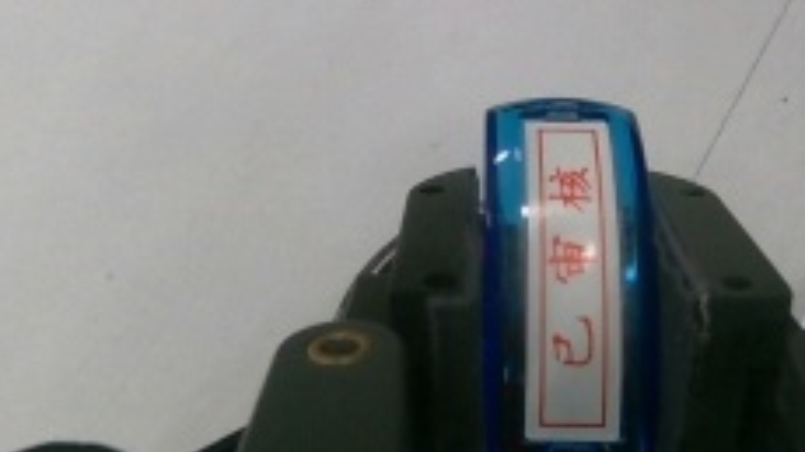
Length of the red-lettered white label (longest side)? Reply in plain English. -> Maybe 43 mm.
What's the minimum gripper opening that fits around the red-lettered white label? Reply in plain English. -> It's about 11 mm across.
The red-lettered white label — depth? Reply in plain English. -> The red-lettered white label sits about 98 mm away.
